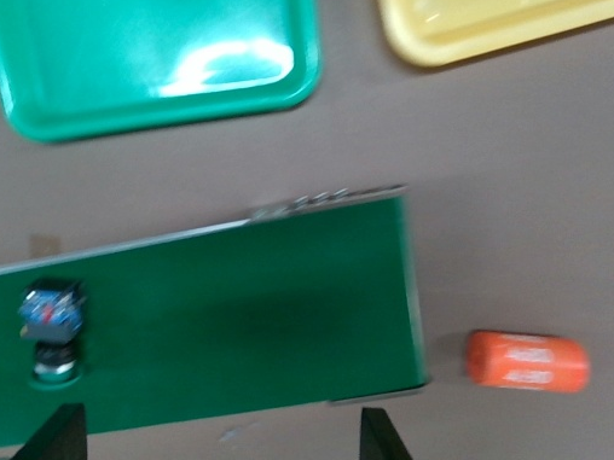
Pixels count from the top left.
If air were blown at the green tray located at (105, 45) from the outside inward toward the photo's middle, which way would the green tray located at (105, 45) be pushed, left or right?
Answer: right
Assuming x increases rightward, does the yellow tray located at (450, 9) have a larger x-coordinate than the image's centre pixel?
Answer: yes
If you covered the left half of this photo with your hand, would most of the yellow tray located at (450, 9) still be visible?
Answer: yes
